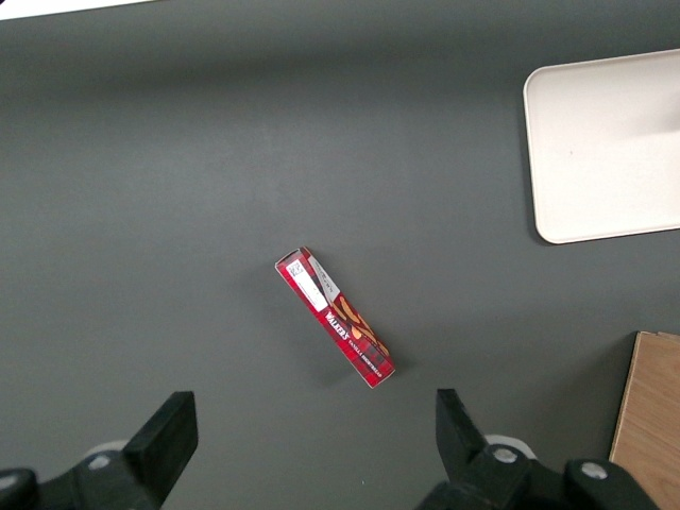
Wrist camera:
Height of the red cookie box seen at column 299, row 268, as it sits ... 0.108 m
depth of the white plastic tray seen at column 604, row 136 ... 0.624 m
